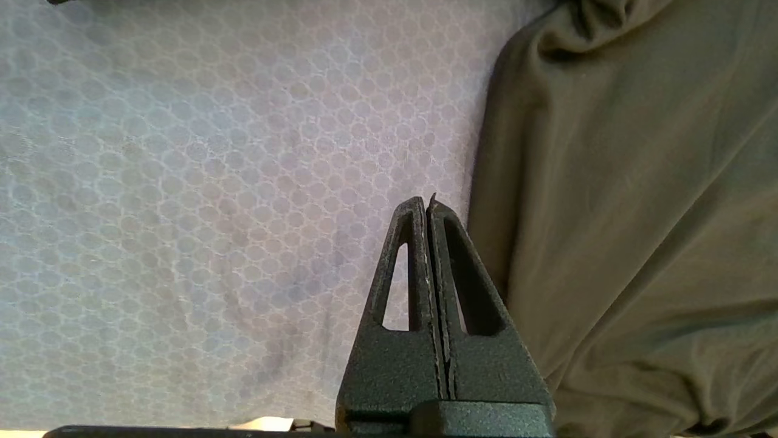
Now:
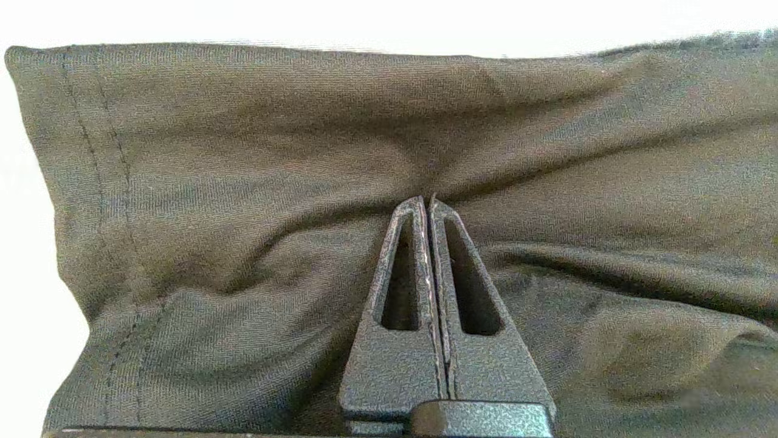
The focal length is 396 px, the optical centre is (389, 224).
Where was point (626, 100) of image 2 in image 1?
out of view
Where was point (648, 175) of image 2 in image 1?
out of view
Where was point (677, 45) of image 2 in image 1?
out of view
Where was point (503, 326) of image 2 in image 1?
on the gripper
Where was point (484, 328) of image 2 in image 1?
on the gripper
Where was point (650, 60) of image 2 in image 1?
out of view
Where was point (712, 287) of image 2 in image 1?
out of view
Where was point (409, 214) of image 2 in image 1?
moved
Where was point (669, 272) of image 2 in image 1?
out of view
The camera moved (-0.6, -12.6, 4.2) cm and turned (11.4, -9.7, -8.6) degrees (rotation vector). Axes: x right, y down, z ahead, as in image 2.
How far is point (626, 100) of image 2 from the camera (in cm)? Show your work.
Same point in image 1: out of view, so can't triangulate
Depth ≈ 13.9 cm
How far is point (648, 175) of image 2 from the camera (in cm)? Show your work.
Same point in image 1: out of view, so can't triangulate
Depth ≈ 14.6 cm
